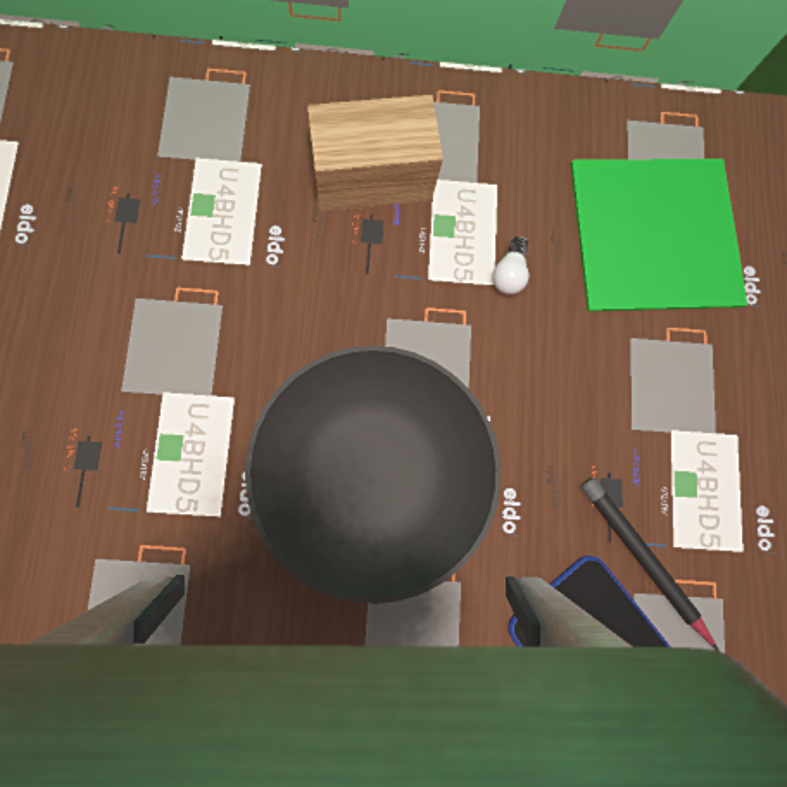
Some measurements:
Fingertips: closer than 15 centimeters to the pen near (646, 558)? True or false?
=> False.
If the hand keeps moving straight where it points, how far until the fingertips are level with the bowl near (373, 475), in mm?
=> 241 millimeters.
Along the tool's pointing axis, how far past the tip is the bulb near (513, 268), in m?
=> 0.261 meters.
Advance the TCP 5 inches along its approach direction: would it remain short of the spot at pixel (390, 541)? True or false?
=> True.
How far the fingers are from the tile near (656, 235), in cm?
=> 37.6 centimeters.
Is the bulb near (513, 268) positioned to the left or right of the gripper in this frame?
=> Right.
